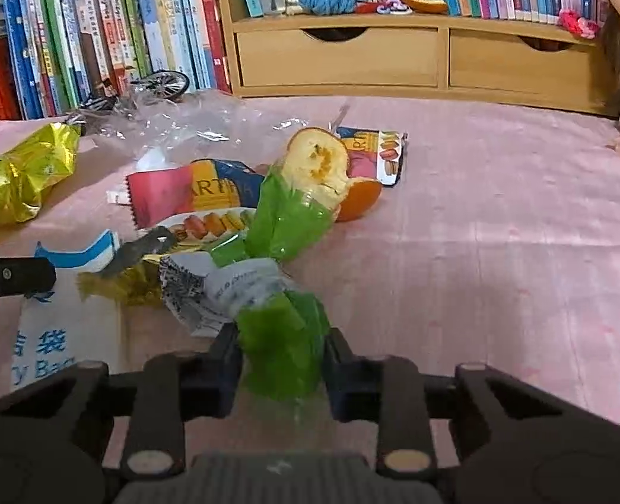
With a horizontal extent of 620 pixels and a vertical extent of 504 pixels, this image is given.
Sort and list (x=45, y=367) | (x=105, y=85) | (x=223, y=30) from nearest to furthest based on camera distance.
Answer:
1. (x=45, y=367)
2. (x=223, y=30)
3. (x=105, y=85)

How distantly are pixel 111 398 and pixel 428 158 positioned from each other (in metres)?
0.295

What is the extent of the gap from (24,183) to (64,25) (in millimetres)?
381

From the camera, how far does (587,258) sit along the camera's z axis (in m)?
0.218

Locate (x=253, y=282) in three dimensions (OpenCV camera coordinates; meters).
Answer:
(-0.018, 0.010, 0.140)

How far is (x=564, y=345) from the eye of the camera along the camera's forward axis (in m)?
0.173

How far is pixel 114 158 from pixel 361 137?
0.750 feet

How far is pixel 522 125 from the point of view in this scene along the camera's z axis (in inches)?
14.65

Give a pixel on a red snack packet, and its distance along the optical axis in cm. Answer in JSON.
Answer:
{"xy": [173, 195], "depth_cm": 21.9}

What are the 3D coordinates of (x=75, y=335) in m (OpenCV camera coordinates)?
(-0.113, 0.042, 0.191)

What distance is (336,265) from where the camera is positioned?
0.231 meters

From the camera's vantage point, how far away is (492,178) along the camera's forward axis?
0.295 metres

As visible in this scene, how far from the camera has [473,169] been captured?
0.308 m

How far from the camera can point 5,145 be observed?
46.7 cm

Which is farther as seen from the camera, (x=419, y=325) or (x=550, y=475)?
(x=419, y=325)

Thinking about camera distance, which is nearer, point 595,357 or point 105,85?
point 595,357

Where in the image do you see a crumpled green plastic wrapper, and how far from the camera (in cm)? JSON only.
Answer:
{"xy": [280, 344], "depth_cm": 12.5}

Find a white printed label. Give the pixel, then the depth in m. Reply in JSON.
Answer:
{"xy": [221, 290], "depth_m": 0.142}

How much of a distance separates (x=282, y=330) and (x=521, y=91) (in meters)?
0.454

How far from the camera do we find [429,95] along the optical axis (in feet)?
1.519
